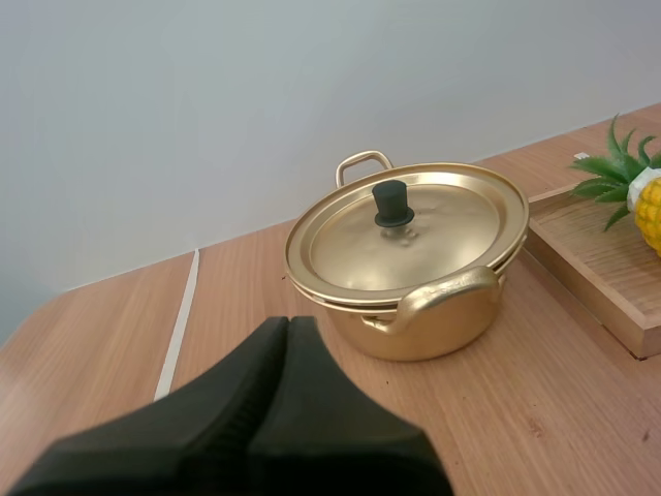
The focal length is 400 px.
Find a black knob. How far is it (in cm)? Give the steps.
Position in the image: (391, 204)
Endpoints: (390, 180), (395, 227)
Span in the image = sqrt((395 - 390)^2 + (227 - 180)^2) = 47 px
True span: about 3.2 cm
Depth = focal length * true span / span in the image = 400 * 3.2 / 47 = 27.2 cm
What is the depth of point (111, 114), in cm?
40.7
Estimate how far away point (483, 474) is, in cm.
20.2
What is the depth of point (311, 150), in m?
0.459
